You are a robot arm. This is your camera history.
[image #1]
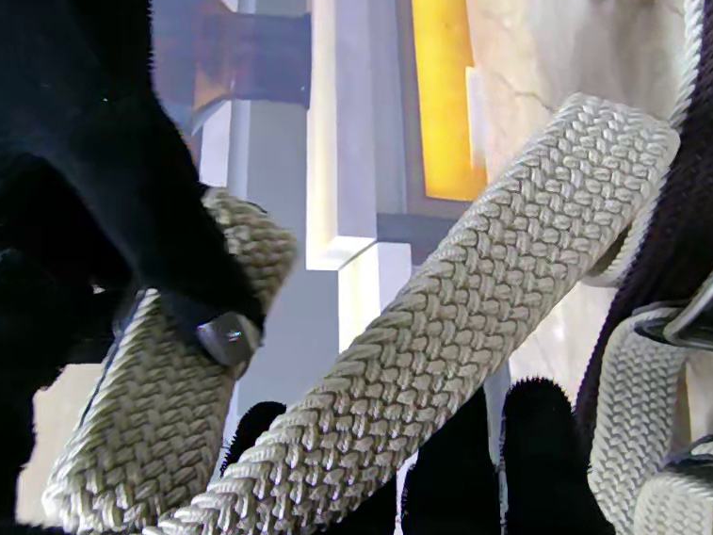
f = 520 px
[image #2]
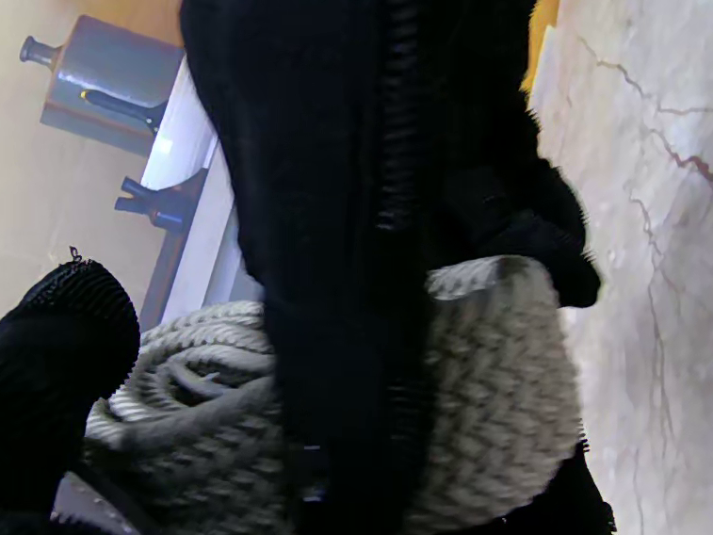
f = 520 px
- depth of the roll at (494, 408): 3.1in
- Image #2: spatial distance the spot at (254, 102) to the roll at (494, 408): 2.2in
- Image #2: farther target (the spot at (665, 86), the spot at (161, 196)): the spot at (161, 196)
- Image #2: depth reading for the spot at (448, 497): 3.1in
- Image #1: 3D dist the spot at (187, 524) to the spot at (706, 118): 7.8in
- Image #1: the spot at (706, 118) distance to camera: 7.1in
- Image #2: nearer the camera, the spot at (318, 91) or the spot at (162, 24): the spot at (318, 91)
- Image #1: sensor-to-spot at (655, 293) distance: 8.0in
